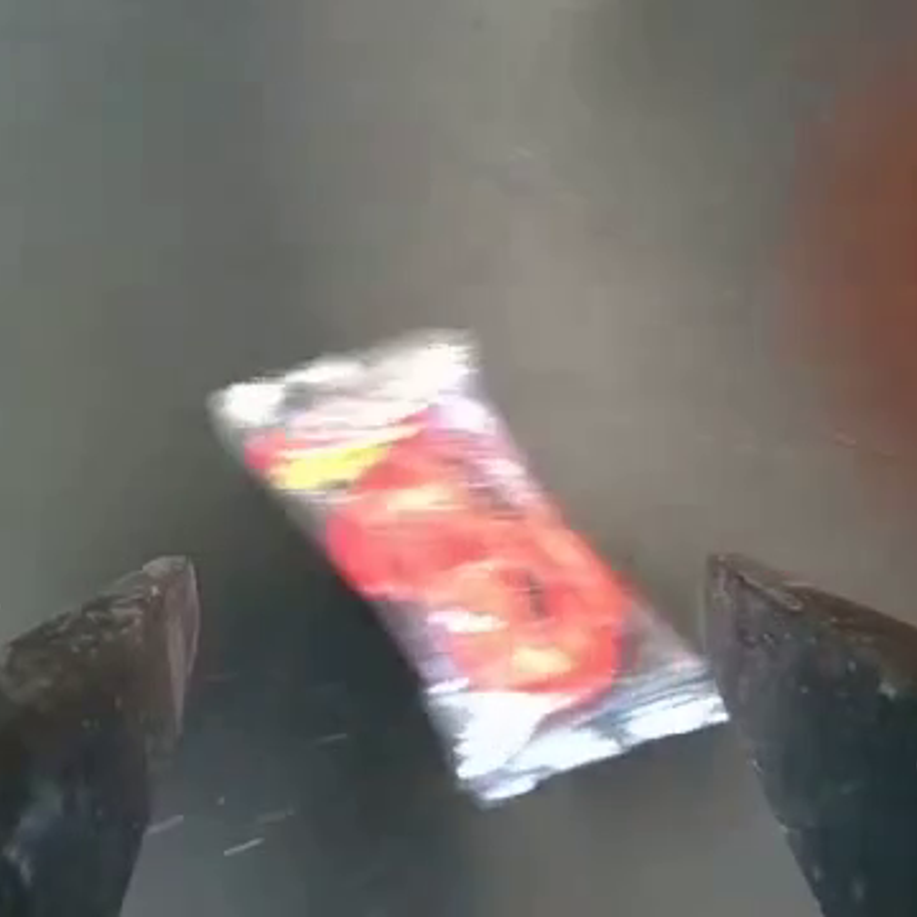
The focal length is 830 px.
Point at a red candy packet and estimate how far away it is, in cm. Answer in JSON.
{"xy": [566, 676], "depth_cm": 12.9}
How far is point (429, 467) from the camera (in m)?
0.13
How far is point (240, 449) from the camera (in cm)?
13.7
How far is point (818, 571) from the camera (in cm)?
13.5
